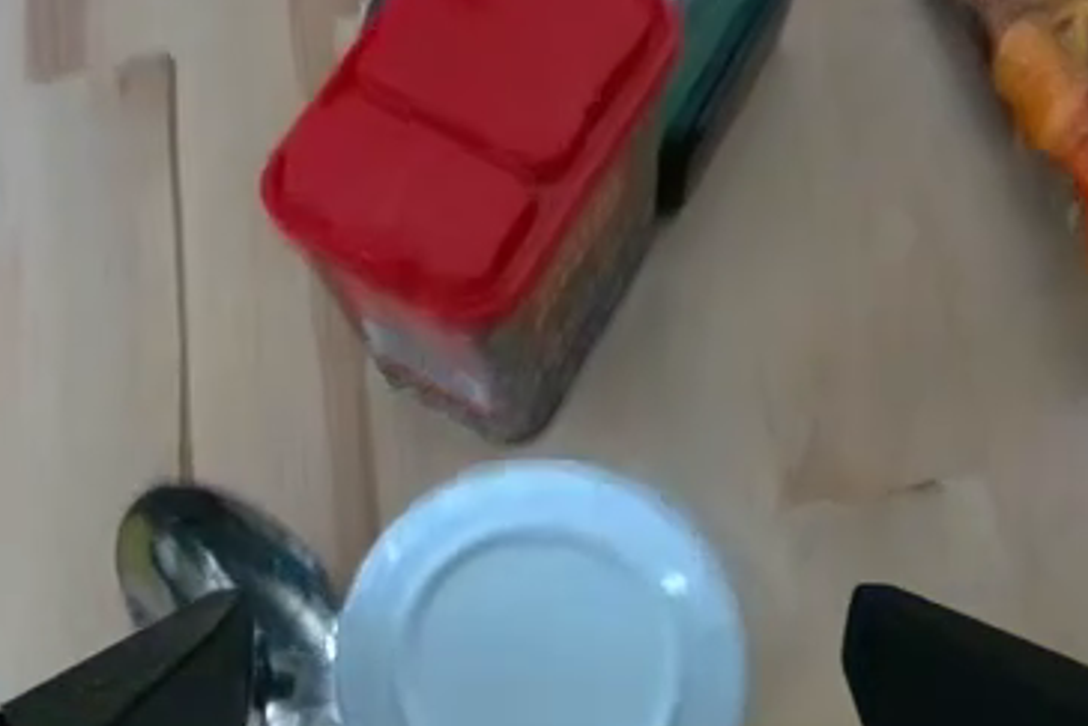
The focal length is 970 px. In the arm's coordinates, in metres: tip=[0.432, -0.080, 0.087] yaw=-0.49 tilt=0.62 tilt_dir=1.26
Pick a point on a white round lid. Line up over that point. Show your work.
White round lid: pixel (539, 667)
Going straight down, the gripper lands at: (555, 626)
Gap right in the picture ≈ -0.001 m
Gap up in the picture ≈ -0.004 m
Picture right, in the arm's axes = (cos(yaw), sin(yaw)) = (cos(-0.49), sin(-0.49)) = (0.882, -0.471)
Picture up, in the arm's axes = (-sin(yaw), cos(yaw)) = (0.471, 0.882)
Move = gap right * picture right + gap up * picture up = -0.001 * (0.882, -0.471) + (-0.004) * (0.471, 0.882) = (-0.003, -0.003) m
New position = tip + move = (0.432, -0.080) + (-0.003, -0.003) = (0.429, -0.083) m
Length of the move = sqrt((-0.003)^2 + (-0.003)^2) = 0.004 m
Already lined up (within 0.02 m)? 0.004 < 0.02, so yes
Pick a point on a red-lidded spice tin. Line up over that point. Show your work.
Red-lidded spice tin: pixel (491, 165)
Going straight down, the gripper lands at: (555, 626)
Gap right in the picture ≈ -0.008 m
Gap up in the picture ≈ 0.070 m
Picture right, in the arm's axes = (cos(yaw), sin(yaw)) = (cos(-0.49), sin(-0.49)) = (0.882, -0.471)
Picture up, in the arm's axes = (-sin(yaw), cos(yaw)) = (0.471, 0.882)
Move = gap right * picture right + gap up * picture up = -0.008 * (0.882, -0.471) + 0.070 * (0.471, 0.882) = (0.026, 0.066) m
New position = tip + move = (0.432, -0.080) + (0.026, 0.066) = (0.458, -0.014) m
Length of the move = sqrt(0.026^2 + 0.066^2) = 0.071 m
Already lined up (within 0.02 m)? 0.071 >= 0.02, so no
